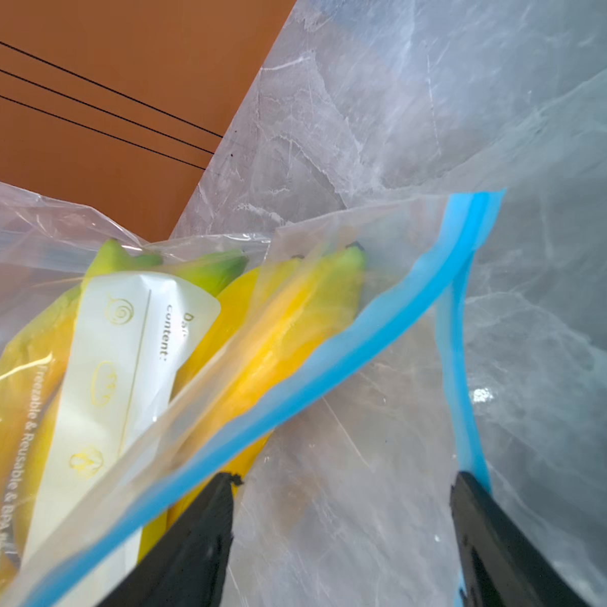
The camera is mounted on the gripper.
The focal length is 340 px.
Would a move to the left bring the gripper in line with the white label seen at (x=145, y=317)? True or false?

true

How deep is the white label relative to the fingertips, in the gripper's pointing direction (cm)? Tell me briefly.

Still 7.4 cm.

